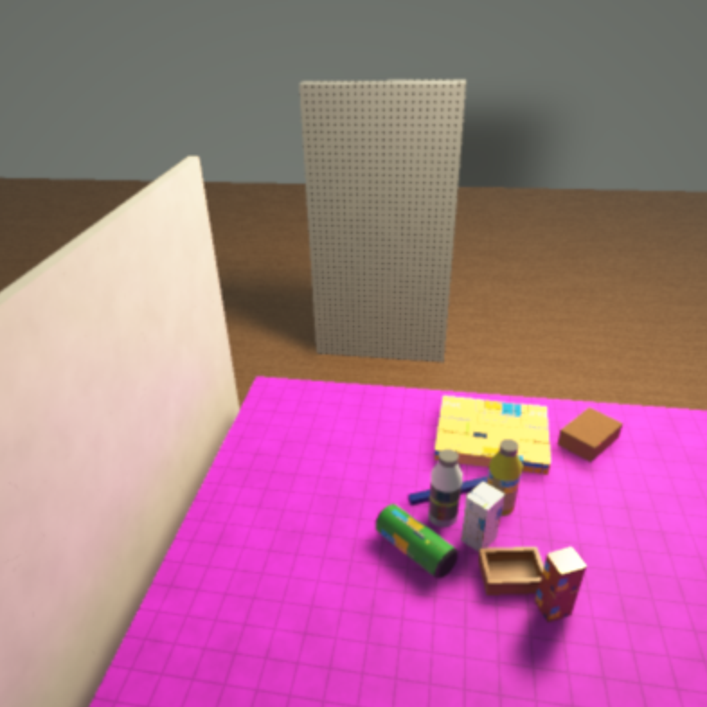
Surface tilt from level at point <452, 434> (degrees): 0
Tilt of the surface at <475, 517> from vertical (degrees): 0
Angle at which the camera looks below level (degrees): 32
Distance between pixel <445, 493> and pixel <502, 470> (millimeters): 100
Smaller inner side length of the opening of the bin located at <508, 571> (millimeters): 51
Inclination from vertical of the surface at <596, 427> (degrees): 90
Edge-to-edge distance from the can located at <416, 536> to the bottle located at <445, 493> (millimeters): 38
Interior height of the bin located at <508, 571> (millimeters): 24
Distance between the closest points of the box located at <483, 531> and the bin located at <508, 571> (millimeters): 13
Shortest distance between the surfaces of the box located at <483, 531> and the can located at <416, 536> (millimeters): 43
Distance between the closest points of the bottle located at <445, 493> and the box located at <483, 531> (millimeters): 28
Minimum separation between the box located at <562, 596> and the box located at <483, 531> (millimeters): 108
